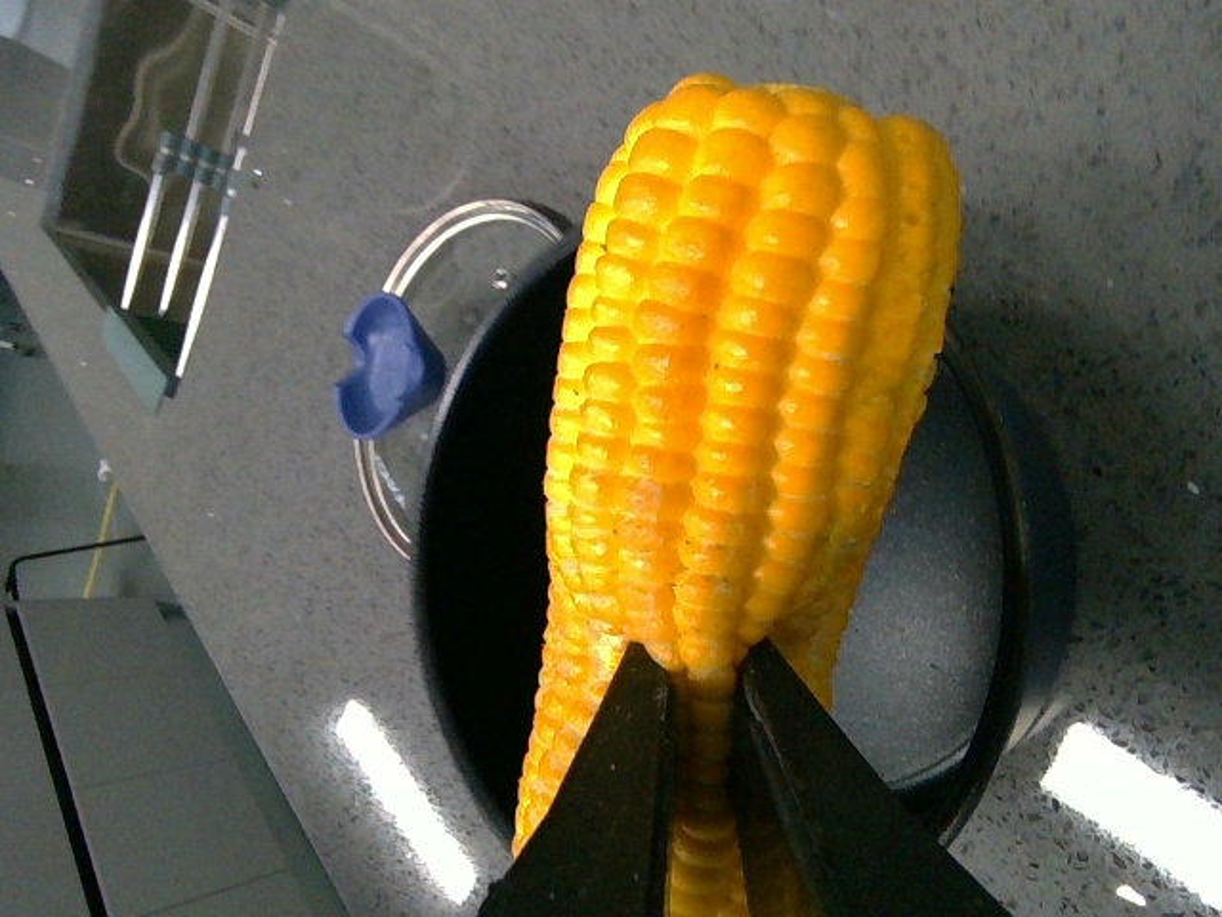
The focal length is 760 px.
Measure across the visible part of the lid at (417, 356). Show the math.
Actual span ~ 15.6 cm
Opposite edges: (360, 478), (492, 200)
Apparent span = sqrt((492 - 360)**2 + (478 - 200)**2) = 308 px
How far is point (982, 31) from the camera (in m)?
0.21
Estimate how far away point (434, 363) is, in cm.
30.5
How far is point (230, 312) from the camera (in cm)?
55.1
